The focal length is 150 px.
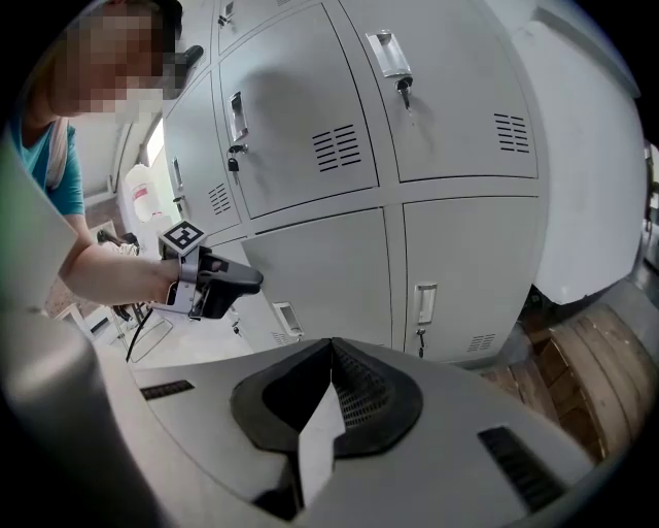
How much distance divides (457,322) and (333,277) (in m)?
0.292

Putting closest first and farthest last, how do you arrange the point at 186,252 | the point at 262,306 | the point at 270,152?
the point at 186,252, the point at 270,152, the point at 262,306

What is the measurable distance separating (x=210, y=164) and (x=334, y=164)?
0.298 meters

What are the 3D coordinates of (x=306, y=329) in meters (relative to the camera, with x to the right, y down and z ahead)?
(-0.071, 0.187, 0.407)

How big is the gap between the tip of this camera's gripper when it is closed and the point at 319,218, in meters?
0.204

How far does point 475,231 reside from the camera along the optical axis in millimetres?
196

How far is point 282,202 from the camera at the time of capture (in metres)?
0.268

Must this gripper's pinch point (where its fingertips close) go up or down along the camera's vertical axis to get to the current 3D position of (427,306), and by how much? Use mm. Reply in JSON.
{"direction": "down", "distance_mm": 37}

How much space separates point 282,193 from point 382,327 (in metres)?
0.349

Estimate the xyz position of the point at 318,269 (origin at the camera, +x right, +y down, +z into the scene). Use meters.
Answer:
(-0.027, 0.015, 0.309)

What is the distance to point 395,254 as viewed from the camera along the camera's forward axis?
0.253m

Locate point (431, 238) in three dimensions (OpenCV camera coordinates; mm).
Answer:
(161, -37, 224)

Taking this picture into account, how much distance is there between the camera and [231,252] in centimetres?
36.2

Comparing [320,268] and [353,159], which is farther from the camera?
[320,268]

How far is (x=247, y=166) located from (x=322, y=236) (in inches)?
8.06

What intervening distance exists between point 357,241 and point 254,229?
218mm

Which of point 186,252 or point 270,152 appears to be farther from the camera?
point 270,152

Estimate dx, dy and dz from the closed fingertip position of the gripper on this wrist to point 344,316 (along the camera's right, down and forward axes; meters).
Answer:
(0.035, 0.071, 0.239)

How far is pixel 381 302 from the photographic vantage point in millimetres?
304

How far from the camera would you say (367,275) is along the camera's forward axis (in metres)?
0.286

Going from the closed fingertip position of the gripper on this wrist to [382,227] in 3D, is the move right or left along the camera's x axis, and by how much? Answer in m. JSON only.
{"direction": "right", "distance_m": 0.088}

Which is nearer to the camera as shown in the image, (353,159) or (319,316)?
(353,159)

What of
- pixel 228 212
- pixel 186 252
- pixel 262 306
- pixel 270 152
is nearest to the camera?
pixel 186 252

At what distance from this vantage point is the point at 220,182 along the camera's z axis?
0.283 m

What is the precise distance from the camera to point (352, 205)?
23.8 cm

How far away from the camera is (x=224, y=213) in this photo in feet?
1.039

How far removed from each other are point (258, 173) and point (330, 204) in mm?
152
